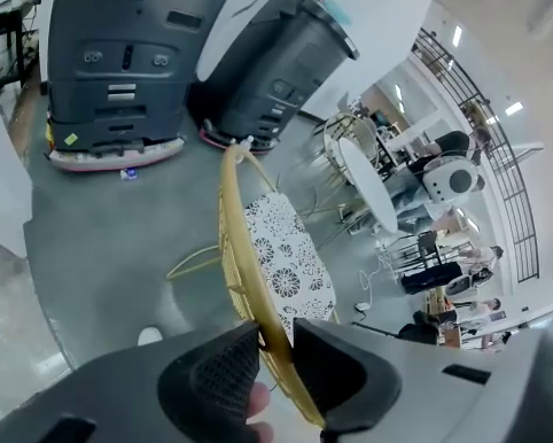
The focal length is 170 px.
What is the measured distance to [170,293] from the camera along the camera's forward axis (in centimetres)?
63.0

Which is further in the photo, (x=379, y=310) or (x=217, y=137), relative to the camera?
(x=379, y=310)

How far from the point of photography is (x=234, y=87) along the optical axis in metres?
0.876

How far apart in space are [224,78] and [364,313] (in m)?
2.039

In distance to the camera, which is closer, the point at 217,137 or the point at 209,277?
the point at 209,277

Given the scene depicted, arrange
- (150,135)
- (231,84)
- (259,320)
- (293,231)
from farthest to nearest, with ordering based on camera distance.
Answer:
(231,84) → (150,135) → (293,231) → (259,320)

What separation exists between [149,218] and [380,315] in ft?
6.411

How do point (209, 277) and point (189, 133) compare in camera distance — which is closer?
point (209, 277)

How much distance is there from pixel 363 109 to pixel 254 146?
1.862m

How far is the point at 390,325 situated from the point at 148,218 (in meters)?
2.174

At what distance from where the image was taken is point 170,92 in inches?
22.62

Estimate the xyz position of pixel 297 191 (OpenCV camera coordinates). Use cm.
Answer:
(18.5, -26.8, 150.5)

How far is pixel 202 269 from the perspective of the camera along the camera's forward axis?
756mm

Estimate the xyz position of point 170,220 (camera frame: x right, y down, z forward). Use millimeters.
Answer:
(-523, -8, 780)

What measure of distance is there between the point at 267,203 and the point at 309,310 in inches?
12.05

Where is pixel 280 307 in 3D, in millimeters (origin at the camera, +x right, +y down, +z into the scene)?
(9, 206, 388)

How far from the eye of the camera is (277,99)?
2.872 feet

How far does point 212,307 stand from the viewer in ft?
2.276

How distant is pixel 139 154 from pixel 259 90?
0.701 metres

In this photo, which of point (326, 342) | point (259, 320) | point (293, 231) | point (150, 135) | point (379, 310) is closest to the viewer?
point (326, 342)

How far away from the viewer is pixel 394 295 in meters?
1.661

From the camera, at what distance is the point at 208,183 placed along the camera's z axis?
1.011 metres

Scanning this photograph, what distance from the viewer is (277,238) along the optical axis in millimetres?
482
